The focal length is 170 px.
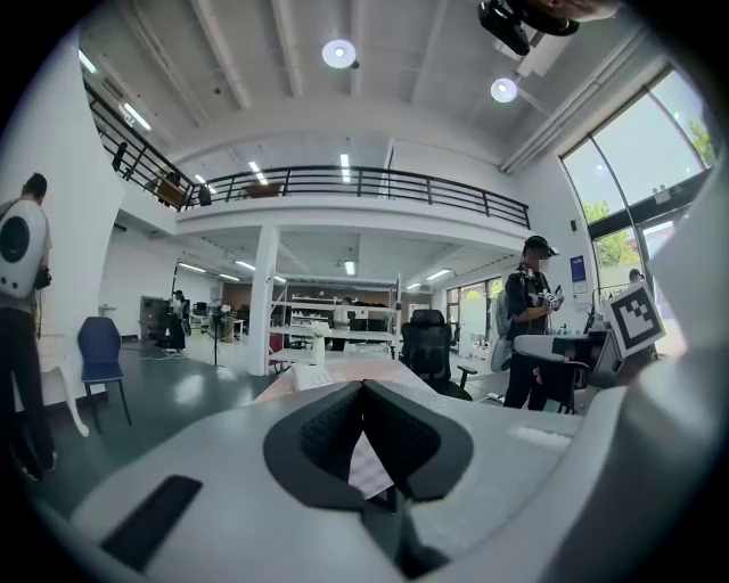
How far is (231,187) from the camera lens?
2.794 m

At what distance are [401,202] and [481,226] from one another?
1.550 meters

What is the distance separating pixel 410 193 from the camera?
300.7cm

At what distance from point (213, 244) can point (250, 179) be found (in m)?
2.087

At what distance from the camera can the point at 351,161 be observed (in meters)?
5.194

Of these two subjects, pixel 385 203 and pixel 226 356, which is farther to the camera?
pixel 226 356

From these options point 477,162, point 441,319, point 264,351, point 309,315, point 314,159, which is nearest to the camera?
point 441,319

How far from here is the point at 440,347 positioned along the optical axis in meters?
1.659

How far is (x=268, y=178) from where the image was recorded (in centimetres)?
290.3

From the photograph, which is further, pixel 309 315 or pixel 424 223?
pixel 309 315

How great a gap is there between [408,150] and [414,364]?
14.291 feet

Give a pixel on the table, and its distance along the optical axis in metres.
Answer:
(342, 370), 0.989 metres

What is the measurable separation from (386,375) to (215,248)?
5.586m

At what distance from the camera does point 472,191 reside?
3095 mm

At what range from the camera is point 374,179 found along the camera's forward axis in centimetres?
293.7

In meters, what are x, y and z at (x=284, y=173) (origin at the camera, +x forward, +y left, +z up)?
(3.079, 1.711, 2.562)

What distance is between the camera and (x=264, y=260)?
2.465 m

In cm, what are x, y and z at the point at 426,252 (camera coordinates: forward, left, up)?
(405.7, -154.8, 99.9)
